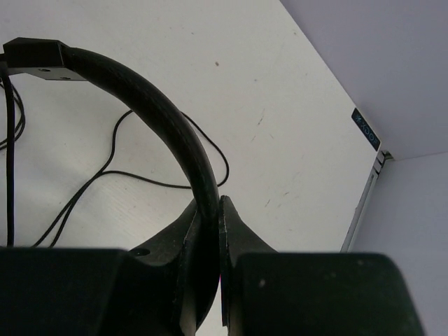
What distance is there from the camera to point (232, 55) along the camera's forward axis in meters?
0.437

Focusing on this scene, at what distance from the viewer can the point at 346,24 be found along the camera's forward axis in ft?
1.599

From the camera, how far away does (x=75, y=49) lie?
10.8cm

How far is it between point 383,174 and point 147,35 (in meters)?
0.591

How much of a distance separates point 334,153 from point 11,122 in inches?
19.84

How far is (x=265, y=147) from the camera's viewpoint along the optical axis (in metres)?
0.446

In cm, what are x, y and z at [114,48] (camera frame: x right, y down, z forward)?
(-13.8, -15.6, 34.3)

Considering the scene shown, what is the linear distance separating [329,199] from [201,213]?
0.454 meters

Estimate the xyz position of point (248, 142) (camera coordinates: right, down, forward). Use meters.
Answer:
(0.037, -0.047, 0.430)

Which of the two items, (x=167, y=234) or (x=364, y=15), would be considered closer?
(x=167, y=234)

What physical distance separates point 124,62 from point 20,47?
0.846ft

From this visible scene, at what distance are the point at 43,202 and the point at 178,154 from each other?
25.2 centimetres

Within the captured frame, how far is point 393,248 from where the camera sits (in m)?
0.509

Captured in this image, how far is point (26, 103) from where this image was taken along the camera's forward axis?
11.28 inches

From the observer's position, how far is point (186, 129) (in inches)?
3.95

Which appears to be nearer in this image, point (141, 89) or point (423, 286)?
point (141, 89)

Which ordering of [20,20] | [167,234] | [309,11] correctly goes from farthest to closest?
[309,11], [20,20], [167,234]

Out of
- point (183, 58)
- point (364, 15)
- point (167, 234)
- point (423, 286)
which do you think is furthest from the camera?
point (364, 15)

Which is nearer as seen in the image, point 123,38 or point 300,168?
point 123,38

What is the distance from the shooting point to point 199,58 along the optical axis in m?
0.405

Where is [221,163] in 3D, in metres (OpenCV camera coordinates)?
(-0.004, -0.013, 0.400)

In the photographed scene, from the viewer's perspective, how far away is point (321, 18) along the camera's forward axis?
50.4 centimetres

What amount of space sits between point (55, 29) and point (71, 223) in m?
0.222
